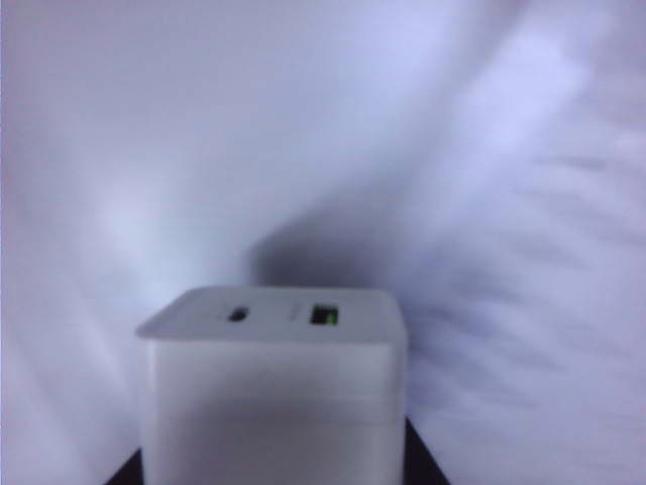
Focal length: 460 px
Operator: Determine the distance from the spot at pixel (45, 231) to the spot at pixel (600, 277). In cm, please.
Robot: 13.4cm
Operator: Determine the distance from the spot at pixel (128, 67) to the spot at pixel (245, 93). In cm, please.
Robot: 2.8cm
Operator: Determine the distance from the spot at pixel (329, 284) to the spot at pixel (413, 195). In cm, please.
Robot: 2.9cm
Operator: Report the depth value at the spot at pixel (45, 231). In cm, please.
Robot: 12.0cm
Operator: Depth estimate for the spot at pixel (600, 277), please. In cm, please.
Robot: 9.9cm
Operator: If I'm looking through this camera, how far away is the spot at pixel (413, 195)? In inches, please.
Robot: 4.0in
